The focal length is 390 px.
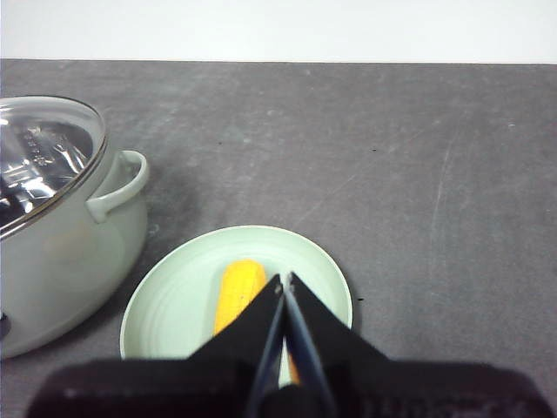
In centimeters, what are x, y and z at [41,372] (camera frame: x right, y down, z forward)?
(-21.2, 14.3, 34.2)

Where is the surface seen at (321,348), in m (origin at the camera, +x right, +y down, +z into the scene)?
(0.008, 0.030, 0.083)

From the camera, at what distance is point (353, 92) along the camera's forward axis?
67.0 cm

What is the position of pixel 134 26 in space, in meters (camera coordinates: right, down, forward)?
(-0.307, -0.368, 0.801)

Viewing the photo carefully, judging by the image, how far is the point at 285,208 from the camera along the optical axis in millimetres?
473

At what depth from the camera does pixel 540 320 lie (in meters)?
0.34

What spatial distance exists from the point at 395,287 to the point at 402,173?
0.18m

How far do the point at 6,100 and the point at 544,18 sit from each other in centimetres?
77.9

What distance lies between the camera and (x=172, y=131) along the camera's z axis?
2.040ft

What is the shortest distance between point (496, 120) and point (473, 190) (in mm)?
170

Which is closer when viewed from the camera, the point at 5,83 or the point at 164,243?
the point at 164,243

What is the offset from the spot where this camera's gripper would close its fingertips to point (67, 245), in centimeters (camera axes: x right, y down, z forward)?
(-16.9, 0.3, 17.3)

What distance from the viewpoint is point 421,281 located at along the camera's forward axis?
382 mm

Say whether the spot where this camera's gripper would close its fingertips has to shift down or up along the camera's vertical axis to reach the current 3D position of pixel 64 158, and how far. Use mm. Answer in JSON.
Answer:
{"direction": "up", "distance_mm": 79}

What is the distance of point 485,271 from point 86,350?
14.98 inches

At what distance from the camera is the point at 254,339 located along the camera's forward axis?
86mm

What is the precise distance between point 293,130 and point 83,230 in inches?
14.14

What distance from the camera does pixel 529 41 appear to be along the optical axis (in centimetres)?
67.3

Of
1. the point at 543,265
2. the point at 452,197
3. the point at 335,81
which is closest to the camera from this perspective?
the point at 543,265

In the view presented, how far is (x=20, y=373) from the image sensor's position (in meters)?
0.34

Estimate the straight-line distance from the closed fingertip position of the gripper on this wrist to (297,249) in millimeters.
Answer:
268

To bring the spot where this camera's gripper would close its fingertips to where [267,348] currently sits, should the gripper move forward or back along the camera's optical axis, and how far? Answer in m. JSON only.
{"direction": "back", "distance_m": 0.045}

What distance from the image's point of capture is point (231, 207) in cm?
48.1

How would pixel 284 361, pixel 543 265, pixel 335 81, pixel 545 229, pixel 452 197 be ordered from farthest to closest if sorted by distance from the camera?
1. pixel 335 81
2. pixel 452 197
3. pixel 545 229
4. pixel 543 265
5. pixel 284 361

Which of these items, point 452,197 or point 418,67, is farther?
point 418,67

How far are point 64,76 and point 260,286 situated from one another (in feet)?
2.35

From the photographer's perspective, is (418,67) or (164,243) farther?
(418,67)
